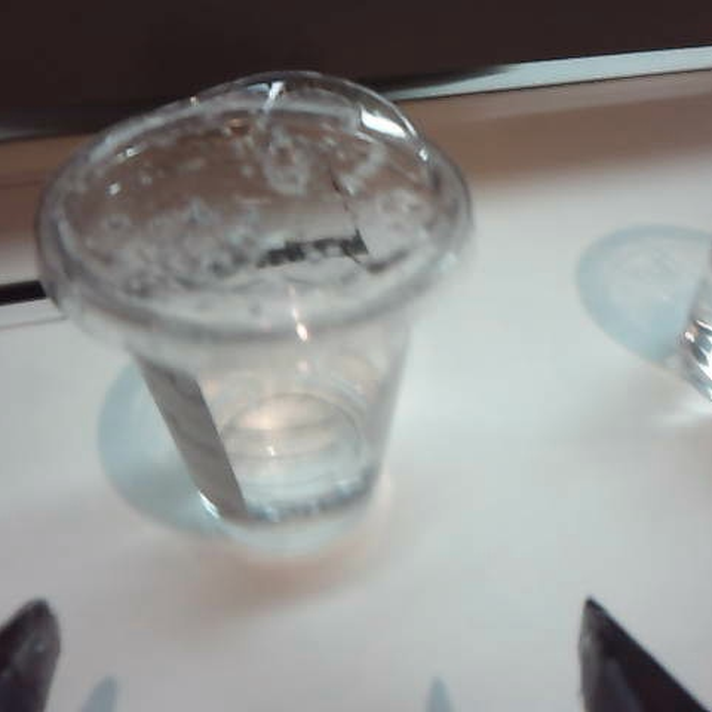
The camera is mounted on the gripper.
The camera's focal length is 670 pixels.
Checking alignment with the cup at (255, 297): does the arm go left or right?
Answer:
Left
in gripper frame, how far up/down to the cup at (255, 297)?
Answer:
Up 23 mm
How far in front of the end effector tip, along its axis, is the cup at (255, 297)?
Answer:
63 mm
